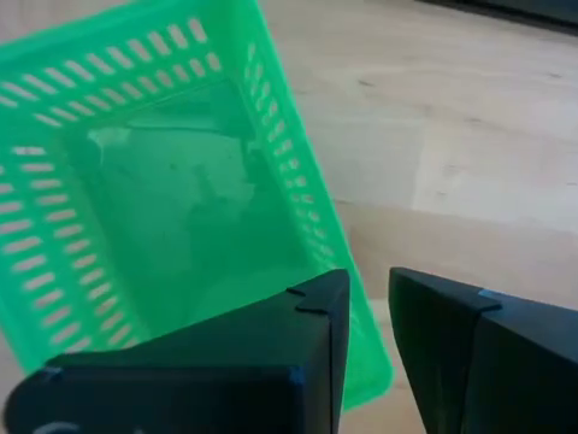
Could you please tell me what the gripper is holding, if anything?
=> The gripper doesn't appear to be holding anything, as there is nothing visible between its fingers.
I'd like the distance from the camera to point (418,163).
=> About 0.171 m
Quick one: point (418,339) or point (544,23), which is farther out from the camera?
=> Point (544,23)
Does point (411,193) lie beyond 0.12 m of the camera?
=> Yes
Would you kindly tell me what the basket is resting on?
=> The basket is resting on a light surface that looks like wood.
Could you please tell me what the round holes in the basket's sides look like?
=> The holes in the basket's sides are actually elongated slots rather than round.
